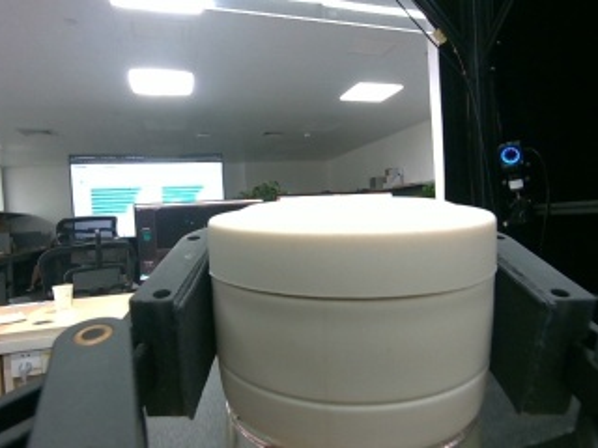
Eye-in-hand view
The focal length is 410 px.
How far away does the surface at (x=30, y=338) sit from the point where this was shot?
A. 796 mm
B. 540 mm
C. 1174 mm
C.
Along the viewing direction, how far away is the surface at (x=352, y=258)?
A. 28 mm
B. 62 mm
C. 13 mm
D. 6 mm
B.
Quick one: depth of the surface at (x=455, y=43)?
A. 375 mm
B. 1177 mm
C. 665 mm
B.
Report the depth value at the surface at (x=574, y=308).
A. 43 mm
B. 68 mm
B.
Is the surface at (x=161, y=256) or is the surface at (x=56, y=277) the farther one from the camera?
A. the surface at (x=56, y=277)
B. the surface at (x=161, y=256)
A.
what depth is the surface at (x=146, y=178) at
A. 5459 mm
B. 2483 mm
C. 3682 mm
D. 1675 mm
C.
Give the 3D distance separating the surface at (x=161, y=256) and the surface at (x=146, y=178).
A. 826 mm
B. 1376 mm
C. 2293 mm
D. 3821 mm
C.
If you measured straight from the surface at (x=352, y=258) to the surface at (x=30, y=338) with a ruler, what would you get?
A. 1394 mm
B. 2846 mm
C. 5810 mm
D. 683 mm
A.
